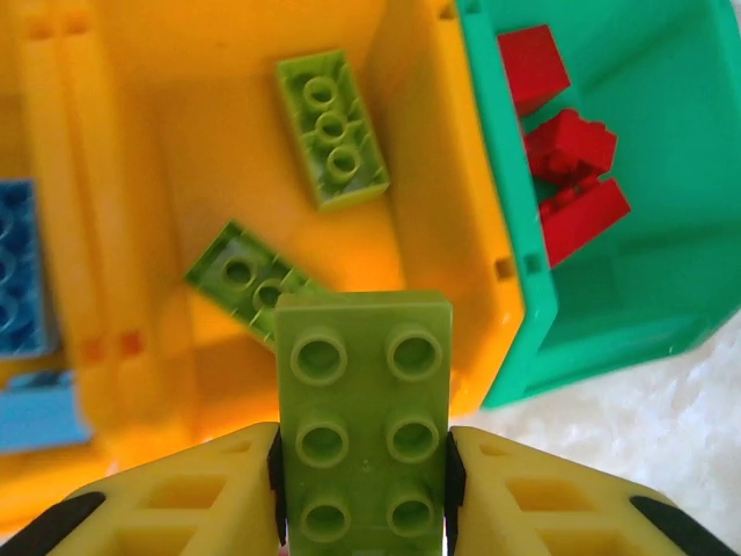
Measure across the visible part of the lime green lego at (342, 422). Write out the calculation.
Real size: about 3.1 cm
Edge pixels: (280, 424), (447, 421)
Size in the image = sqrt((447 - 280)^2 + (424 - 421)^2) = 167 px
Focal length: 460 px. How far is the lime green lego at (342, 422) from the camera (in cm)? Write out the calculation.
Distance = focal length * real size / size in the image = 460 * 3.1 / 167 = 8.5 cm
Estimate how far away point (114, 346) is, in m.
0.12
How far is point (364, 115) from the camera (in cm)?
19.7
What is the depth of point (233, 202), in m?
0.20
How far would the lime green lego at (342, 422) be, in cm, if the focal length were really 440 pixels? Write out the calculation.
Distance = focal length * real size / size in the image = 440 * 3.1 / 167 = 8.2 cm
